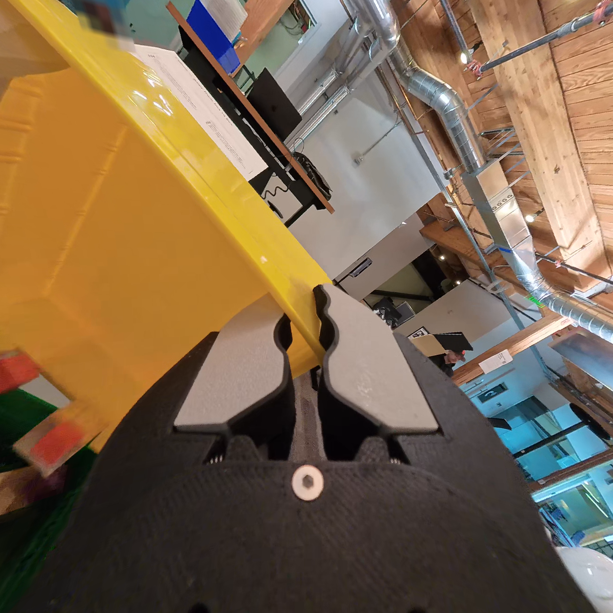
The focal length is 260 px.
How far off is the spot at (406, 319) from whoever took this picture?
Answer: Depth: 370.4cm.
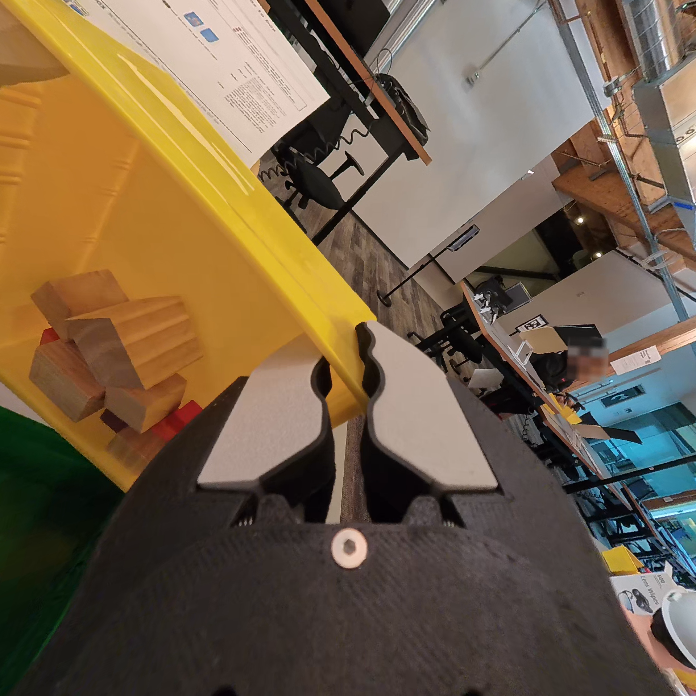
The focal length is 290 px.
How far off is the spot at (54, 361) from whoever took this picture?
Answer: Depth: 19.6cm.
